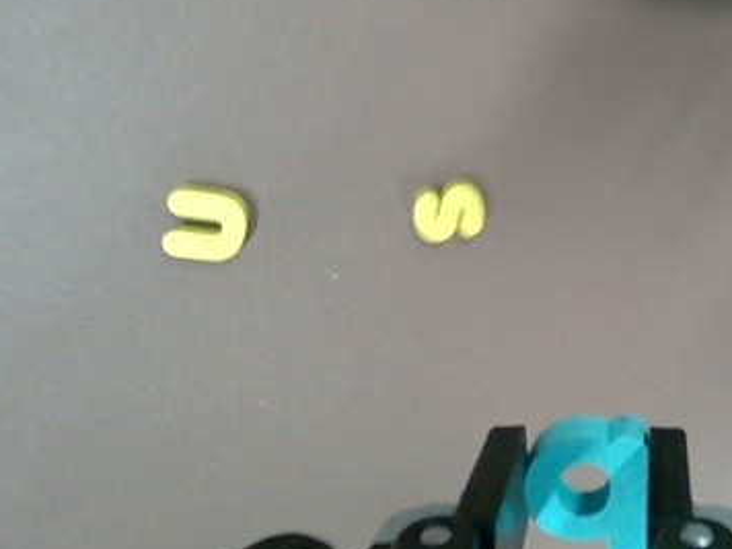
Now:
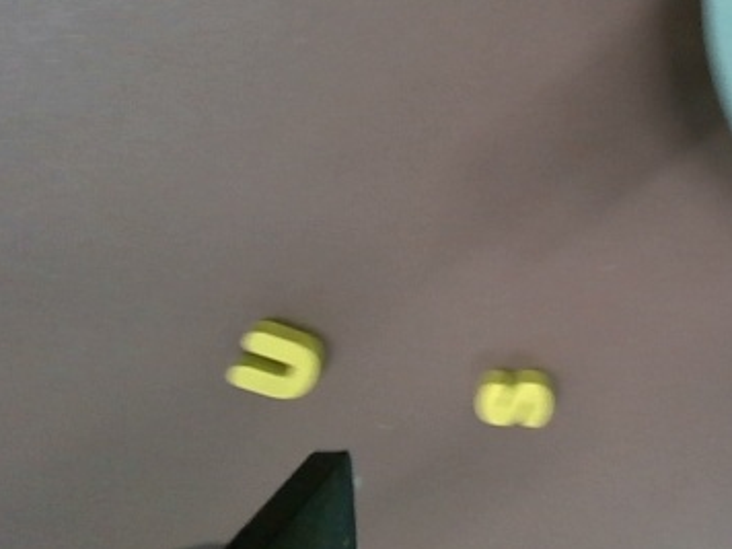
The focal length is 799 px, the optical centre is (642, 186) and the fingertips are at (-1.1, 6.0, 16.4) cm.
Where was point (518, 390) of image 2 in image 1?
[449, 203]
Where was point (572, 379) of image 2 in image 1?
[500, 181]
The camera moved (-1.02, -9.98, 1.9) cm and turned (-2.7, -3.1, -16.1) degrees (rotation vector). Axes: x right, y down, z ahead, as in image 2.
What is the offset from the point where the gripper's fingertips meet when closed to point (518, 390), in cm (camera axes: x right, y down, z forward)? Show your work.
Same point in image 1: (449, 203)
Lens distortion: small
Corrected for the turn = (449, 203) rotated by (2.7, 3.1, 16.1) degrees = (501, 118)
Shift in y = 118 − 390 = -272 px
Pixels from centre = 118 − 186 = -68 px
Depth = (focal length × move down − pixels from centre × move ahead) / shift = (799 × (-9.98) − (-68) × 1.9) / (-272) = (-7974.02 − (-129.2)) / (-272) = -7844.82 / (-272) = 28.8 cm
Right of the camera = (x − centre x) × depth / focal length = (518 − 642) × 28.8 / 799 = -4.5 cm
Down from the camera = (y − centre y) × depth / focal length = (390 − 186) × 28.8 / 799 = 7.4 cm
From the fingertips = (right, down, depth) − fingertips = (-4.5, 7.4, 28.8) − (-1.1, 6.0, 16.4) = (-3.4, 1.4, 12.4) cm
Would closing now pinch that exact spot? no
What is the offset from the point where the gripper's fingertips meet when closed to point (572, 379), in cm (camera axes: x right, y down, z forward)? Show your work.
Same point in image 1: (500, 181)
Lens distortion: small
Corrected for the turn = (500, 181) rotated by (2.7, 3.1, 16.1) degrees = (556, 111)
Shift in y = 111 − 379 = -268 px
Pixels from centre = 111 − 186 = -75 px
Depth = (focal length × move down − pixels from centre × move ahead) / shift = (799 × (-9.98) − (-75) × 1.9) / (-268) = (-7974.02 − (-142.5)) / (-268) = -7831.52 / (-268) = 29.2 cm
Right of the camera = (x − centre x) × depth / focal length = (572 − 642) × 29.2 / 799 = -2.6 cm
Down from the camera = (y − centre y) × depth / focal length = (379 − 186) × 29.2 / 799 = 7.1 cm
From the fingertips = (right, down, depth) − fingertips = (-2.6, 7.1, 29.2) − (-1.1, 6.0, 16.4) = (-1.5, 1.1, 12.8) cm
Would closing now pinch that exact spot? no
